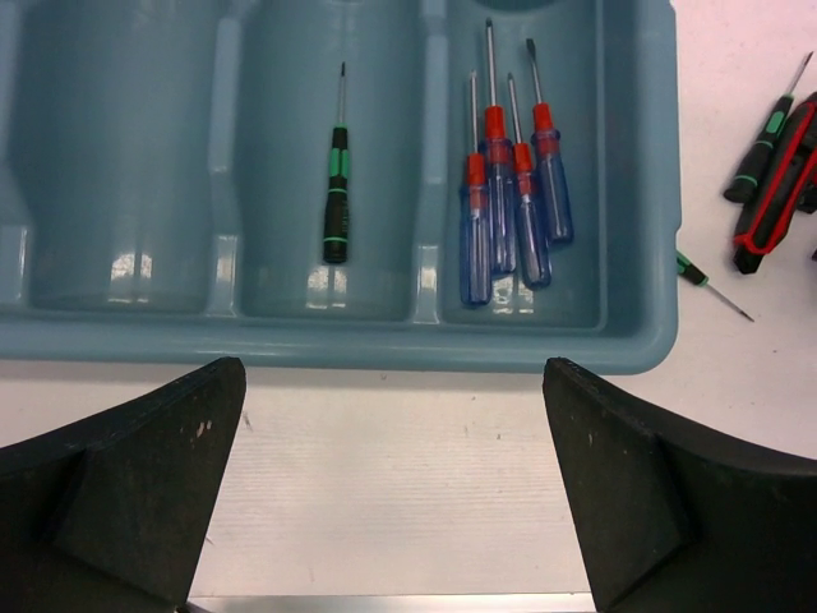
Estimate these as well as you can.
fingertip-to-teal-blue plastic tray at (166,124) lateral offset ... 16 centimetres left.
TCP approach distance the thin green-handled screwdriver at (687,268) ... 17 centimetres.
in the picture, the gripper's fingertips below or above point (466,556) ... Above.
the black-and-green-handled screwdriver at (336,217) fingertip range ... 20 centimetres.
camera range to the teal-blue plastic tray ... 33 centimetres.
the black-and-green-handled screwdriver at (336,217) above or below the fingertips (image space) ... Above.
